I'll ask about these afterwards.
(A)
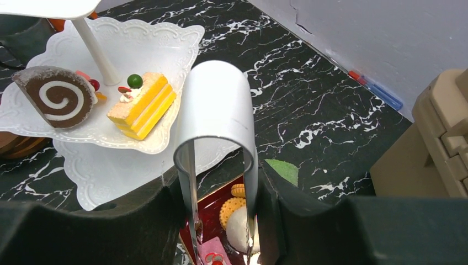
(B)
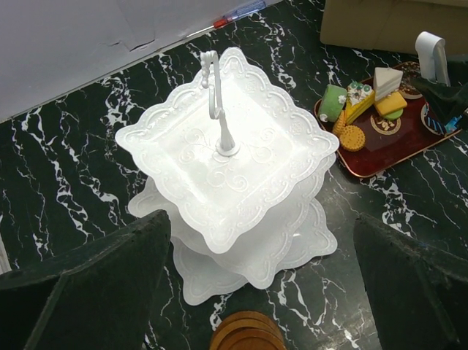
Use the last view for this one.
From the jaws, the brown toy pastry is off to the right as seen in the photo.
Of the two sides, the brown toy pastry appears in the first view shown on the left.
